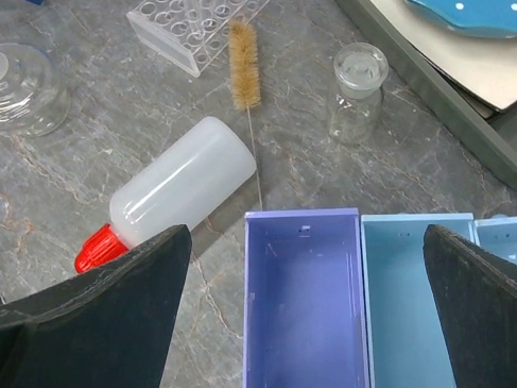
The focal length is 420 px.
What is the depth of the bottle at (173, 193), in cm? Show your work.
Physical size: about 14.7 cm
Edge pixels: (79, 272), (239, 139)
Size in pixels = sqrt((239 - 79)^2 + (272 - 139)^2) = 208 px
Distance from the camera = focal length * physical size / size in pixels = 420 * 14.7 / 208 = 29.7 cm
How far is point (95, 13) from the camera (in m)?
0.412
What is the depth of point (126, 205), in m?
0.296
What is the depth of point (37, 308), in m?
0.079
